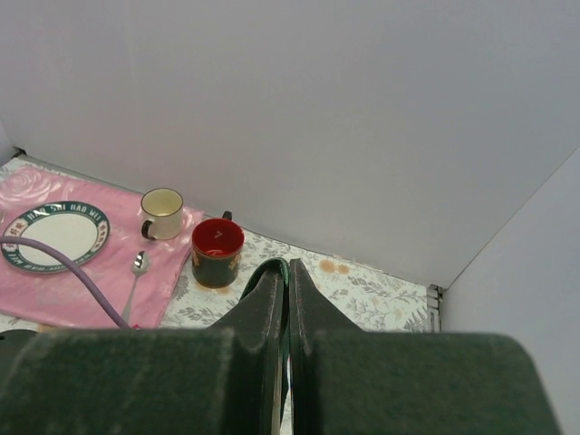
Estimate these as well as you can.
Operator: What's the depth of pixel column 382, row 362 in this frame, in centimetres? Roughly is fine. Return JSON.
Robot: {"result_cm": 3}
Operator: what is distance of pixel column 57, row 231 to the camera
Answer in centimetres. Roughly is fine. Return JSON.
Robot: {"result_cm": 77}
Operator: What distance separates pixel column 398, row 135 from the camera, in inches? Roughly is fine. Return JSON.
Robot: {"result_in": 26}
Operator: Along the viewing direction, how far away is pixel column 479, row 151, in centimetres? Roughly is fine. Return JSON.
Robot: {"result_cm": 64}
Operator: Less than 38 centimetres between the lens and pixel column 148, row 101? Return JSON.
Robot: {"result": false}
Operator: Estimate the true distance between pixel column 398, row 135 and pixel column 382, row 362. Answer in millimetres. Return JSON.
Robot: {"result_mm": 678}
